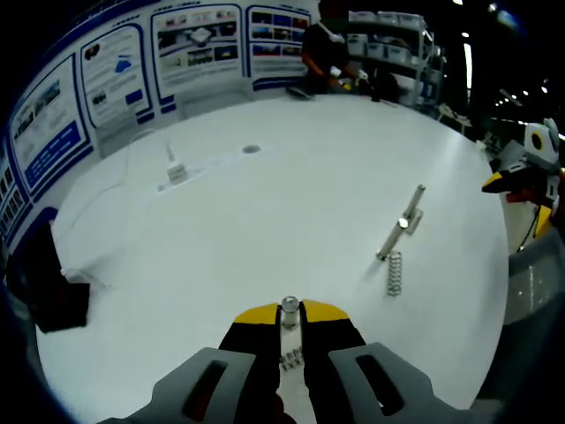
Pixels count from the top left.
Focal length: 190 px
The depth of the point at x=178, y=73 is 120 cm.
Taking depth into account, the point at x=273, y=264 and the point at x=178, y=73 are 203 cm apart.
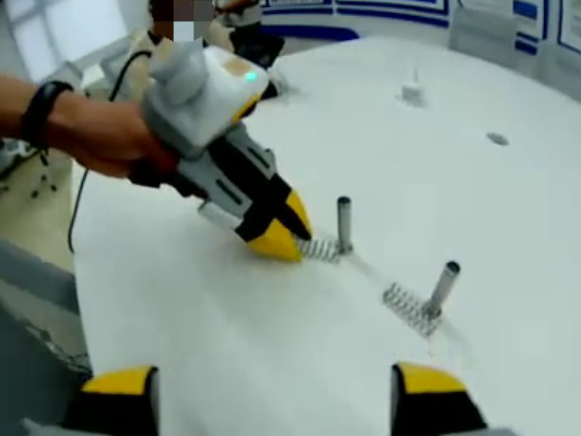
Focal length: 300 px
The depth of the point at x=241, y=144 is 25 cm.
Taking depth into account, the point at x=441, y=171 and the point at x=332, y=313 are 23 cm apart.
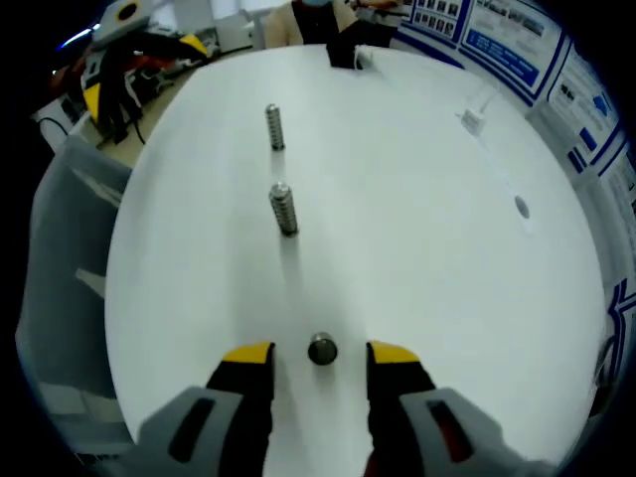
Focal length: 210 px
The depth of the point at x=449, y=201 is 20 cm.
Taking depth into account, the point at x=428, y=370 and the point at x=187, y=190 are 30 cm apart.
